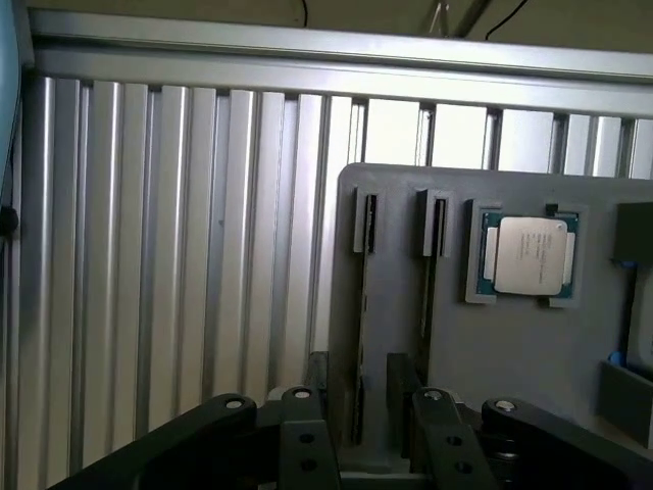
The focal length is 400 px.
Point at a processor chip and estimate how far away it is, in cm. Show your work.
Pixel: (532, 244)
Edges: (525, 294), (532, 217)
Apparent size = √((532 - 525)² + (294 - 217)²) = 77 px
True size ≈ 4.2 cm
Depth = focal length × true size / apparent size = 400 × 4.2 / 77 = 21.8 cm
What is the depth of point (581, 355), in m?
0.236
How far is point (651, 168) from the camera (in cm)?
23.8
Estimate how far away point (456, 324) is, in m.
0.234
